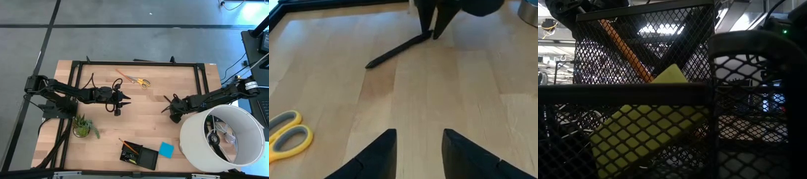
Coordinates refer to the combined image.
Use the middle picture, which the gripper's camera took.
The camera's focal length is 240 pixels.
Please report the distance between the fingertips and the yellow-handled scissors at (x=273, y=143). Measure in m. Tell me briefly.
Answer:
Roughly 0.233 m.
